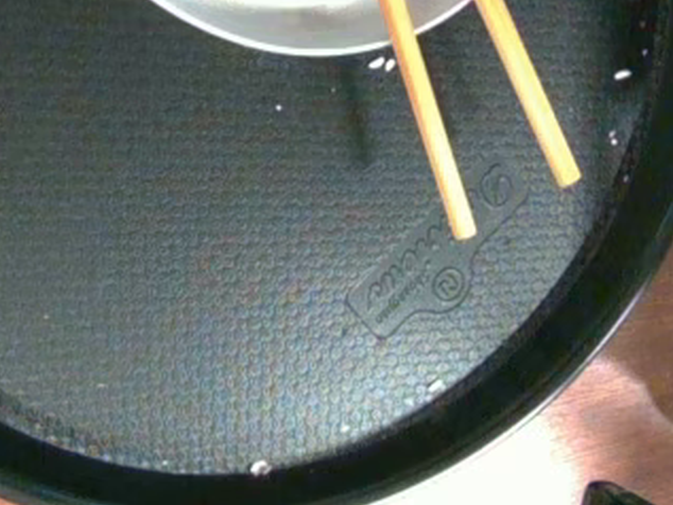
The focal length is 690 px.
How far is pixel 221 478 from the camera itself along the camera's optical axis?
258 millimetres

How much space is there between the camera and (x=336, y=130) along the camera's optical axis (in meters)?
0.253

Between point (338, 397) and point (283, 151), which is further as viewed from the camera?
point (338, 397)

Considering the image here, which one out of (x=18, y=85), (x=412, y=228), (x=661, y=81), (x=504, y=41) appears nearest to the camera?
(x=18, y=85)

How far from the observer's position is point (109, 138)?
0.223 meters

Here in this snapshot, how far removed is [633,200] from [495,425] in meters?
0.110

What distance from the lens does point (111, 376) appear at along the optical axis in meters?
0.237

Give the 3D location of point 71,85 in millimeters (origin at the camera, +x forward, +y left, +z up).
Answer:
(215, 86, 54)

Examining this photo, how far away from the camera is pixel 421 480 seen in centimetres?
27.5

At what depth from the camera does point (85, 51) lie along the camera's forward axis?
0.215 meters

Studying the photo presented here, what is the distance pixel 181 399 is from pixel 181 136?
0.095 m

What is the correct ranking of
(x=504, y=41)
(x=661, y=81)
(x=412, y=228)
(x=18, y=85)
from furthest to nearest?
(x=661, y=81)
(x=412, y=228)
(x=504, y=41)
(x=18, y=85)

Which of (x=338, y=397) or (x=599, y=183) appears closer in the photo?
(x=338, y=397)

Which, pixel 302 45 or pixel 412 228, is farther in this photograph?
pixel 412 228

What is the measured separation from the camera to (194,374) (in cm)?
24.8

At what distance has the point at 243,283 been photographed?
24.9cm

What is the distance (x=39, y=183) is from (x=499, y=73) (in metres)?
0.174

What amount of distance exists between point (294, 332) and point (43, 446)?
0.327 feet

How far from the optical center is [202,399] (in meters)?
0.251

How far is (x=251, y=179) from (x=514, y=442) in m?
0.172

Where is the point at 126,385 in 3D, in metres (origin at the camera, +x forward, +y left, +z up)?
(0.239, 0.076, -0.048)

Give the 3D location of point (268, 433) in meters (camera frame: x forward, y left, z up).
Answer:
(0.264, 0.027, -0.070)

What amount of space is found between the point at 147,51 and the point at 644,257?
0.692ft
